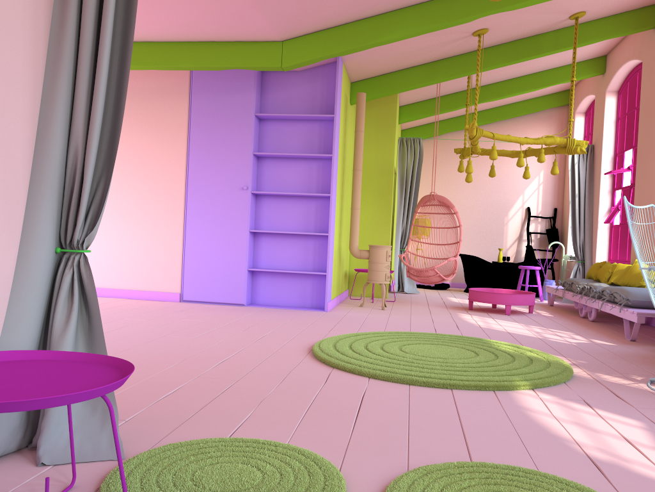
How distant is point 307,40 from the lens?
19.6 ft

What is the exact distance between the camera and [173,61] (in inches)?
243

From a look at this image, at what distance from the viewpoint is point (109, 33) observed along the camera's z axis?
7.38 ft

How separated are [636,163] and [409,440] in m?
7.59

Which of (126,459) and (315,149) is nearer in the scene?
(126,459)

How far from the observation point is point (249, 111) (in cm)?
687

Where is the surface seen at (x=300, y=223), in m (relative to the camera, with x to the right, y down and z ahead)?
(-0.33, -0.36, 7.05)

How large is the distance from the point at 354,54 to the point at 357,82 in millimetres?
1073

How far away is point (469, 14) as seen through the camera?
5714mm

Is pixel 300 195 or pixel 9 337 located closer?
pixel 9 337

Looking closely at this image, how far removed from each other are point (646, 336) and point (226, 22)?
17.9 ft

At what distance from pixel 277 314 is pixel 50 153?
4319 millimetres

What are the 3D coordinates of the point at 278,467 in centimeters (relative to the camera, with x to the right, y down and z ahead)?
(-18, 77, 203)

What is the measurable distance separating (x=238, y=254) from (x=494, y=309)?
12.3 ft

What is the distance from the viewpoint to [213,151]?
273 inches

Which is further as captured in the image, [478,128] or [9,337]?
[478,128]

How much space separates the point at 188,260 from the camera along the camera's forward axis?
23.0 feet

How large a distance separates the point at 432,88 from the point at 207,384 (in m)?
7.22

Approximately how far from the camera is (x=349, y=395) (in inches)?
124

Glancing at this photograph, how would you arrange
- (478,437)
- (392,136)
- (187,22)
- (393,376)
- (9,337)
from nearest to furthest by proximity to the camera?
(9,337) < (478,437) < (393,376) < (187,22) < (392,136)

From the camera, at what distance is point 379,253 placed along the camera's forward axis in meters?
7.34

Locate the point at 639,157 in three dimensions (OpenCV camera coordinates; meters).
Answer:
(4.25, -1.29, 7.74)

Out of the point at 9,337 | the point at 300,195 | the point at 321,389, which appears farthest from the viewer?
the point at 300,195
